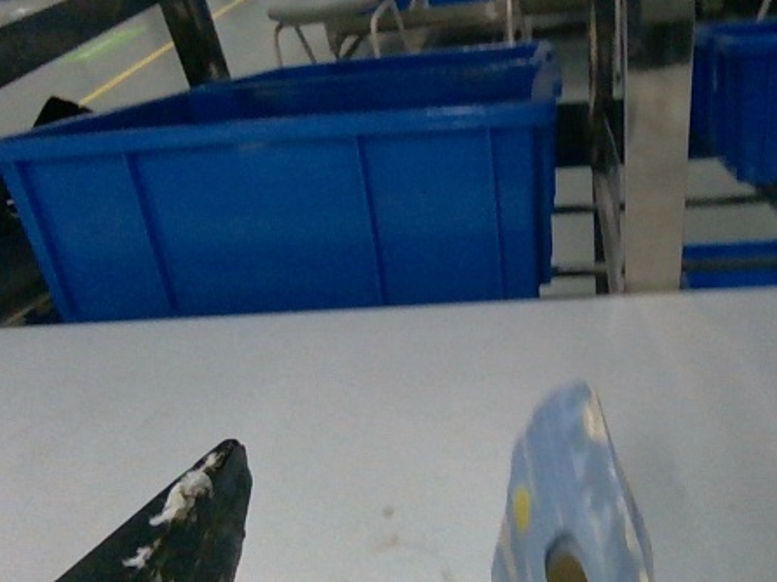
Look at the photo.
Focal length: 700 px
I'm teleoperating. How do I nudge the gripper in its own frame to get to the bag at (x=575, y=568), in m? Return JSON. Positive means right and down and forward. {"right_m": 0.015, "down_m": 0.073, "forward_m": 0.038}
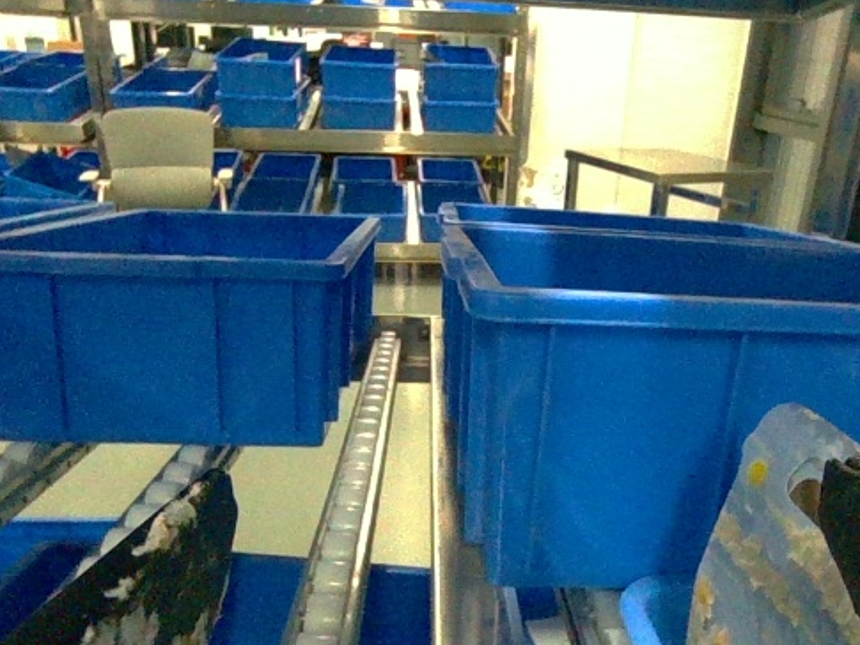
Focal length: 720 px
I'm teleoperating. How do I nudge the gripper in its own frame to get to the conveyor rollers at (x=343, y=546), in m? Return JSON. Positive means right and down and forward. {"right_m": -0.098, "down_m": 0.311, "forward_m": 0.271}
